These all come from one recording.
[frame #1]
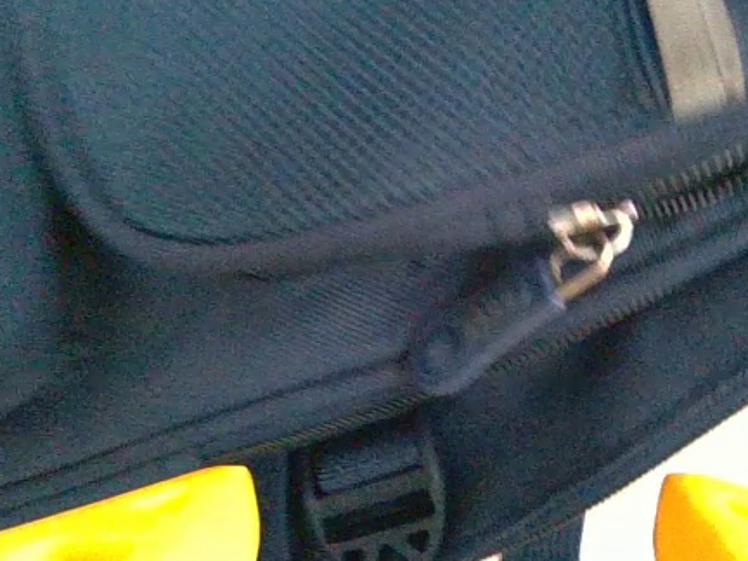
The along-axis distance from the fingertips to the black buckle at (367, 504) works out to 3.3 cm.
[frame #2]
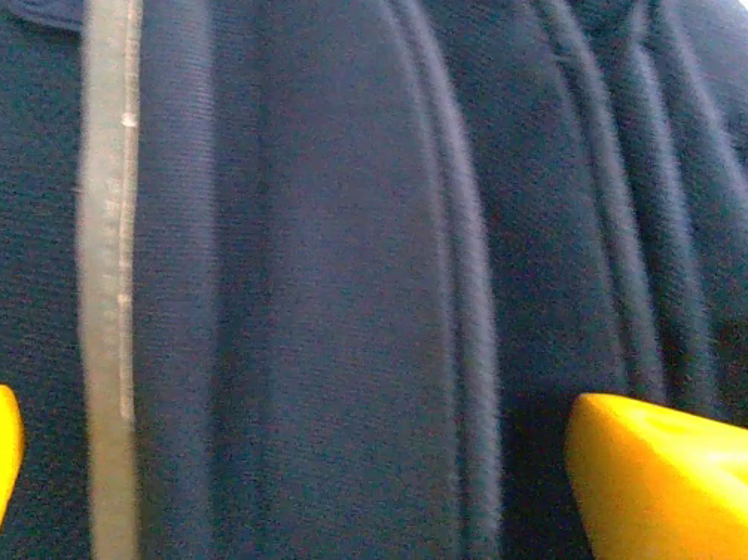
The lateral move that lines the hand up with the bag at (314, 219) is 0.4 cm to the right.
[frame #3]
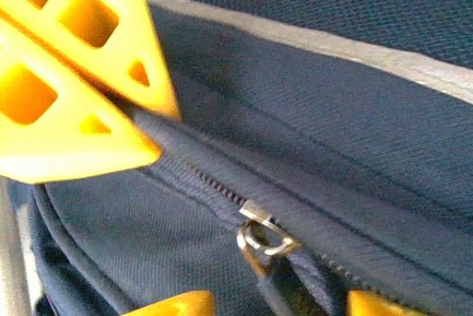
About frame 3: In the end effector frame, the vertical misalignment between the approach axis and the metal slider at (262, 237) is 1.8 cm up.
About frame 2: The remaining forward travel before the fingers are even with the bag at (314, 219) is 1.7 cm.
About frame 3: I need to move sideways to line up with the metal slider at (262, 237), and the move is 0.4 cm to the left.
